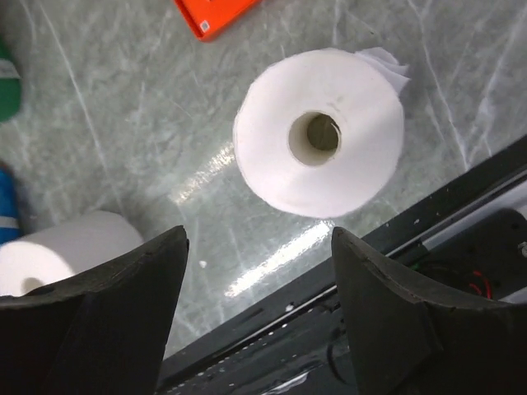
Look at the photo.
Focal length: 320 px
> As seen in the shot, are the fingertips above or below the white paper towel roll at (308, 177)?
below
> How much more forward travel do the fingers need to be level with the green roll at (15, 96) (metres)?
0.245 metres
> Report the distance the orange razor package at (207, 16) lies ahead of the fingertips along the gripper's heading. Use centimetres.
23.1 centimetres
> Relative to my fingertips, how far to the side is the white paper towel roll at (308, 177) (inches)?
1.2 inches to the right
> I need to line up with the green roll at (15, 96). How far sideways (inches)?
11.6 inches to the left
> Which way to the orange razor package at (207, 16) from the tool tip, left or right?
left
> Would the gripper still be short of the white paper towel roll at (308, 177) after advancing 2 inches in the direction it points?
yes
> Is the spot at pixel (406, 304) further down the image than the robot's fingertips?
yes
